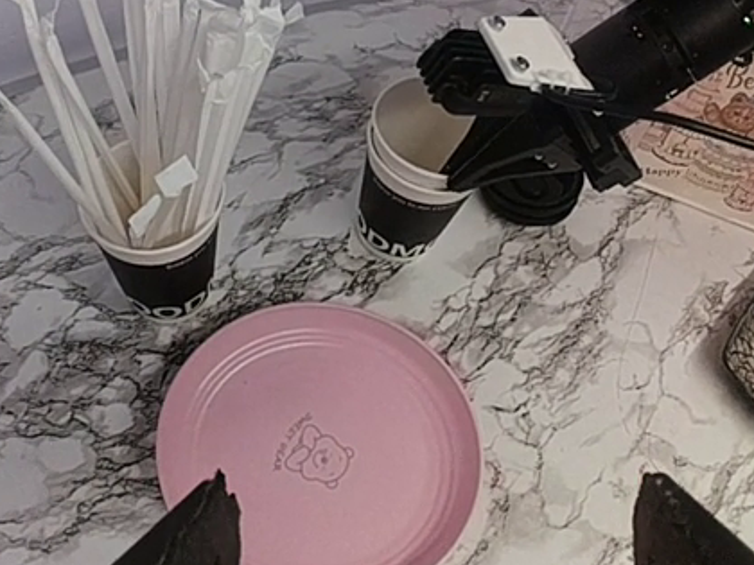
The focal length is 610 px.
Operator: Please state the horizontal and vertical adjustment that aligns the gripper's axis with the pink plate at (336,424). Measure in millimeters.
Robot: 61 millimetres left and 198 millimetres down
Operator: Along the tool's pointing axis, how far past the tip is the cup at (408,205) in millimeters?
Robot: 288 millimetres
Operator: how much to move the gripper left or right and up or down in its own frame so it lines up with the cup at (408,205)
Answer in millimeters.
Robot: 15 millimetres left and 78 millimetres down
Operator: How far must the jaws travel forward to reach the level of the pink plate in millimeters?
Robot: 212 millimetres
